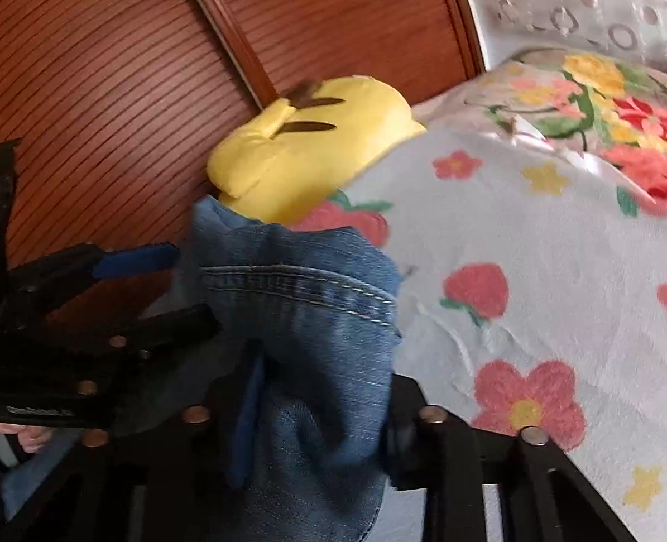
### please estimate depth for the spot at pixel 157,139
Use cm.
Looks like 52.9 cm.

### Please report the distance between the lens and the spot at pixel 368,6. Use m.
Somewhere near 0.623 m.

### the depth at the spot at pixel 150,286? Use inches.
24.7 in or so.

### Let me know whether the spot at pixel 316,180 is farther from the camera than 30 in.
no

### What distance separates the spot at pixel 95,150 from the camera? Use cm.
Somewhere near 46.6 cm.

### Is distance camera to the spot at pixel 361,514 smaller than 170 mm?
yes

